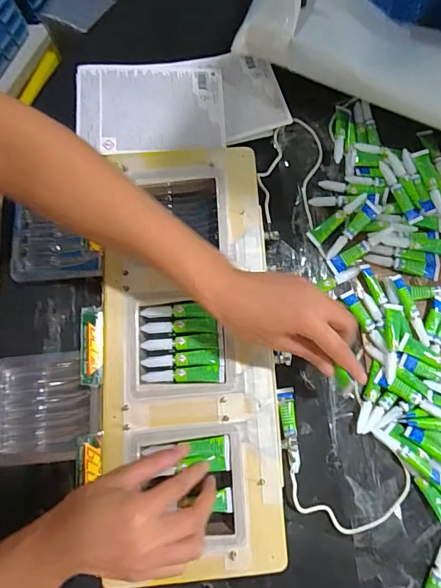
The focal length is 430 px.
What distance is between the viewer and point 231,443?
42.4 centimetres

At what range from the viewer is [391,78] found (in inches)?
16.58

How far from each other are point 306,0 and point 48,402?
49.2 cm

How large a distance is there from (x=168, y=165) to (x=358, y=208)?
0.723 feet

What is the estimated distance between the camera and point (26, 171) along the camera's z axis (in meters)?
0.329

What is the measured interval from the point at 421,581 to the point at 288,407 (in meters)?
0.211

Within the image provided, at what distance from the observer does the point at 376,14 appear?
408 mm

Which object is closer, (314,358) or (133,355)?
(314,358)

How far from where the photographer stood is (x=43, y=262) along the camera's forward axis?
501 mm

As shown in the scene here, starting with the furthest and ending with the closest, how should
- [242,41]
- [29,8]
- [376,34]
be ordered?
[29,8] → [242,41] → [376,34]

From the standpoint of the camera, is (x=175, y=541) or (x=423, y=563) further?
(x=423, y=563)

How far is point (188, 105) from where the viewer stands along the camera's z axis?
0.508 m

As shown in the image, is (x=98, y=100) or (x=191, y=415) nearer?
(x=191, y=415)

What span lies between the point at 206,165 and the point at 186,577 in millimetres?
405

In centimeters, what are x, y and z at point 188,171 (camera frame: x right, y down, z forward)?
(-3.3, -13.9, 47.5)

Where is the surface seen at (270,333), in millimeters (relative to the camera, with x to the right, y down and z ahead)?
(43, 31, 355)

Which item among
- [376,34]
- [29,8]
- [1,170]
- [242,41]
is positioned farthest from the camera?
[29,8]

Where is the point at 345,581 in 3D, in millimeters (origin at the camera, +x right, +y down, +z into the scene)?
(127, 282, 432)

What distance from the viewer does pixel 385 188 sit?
1.558ft

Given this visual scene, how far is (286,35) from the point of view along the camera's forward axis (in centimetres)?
43.1

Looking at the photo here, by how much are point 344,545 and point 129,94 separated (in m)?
0.551

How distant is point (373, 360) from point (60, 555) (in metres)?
0.327

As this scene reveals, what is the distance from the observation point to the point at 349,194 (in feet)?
1.579
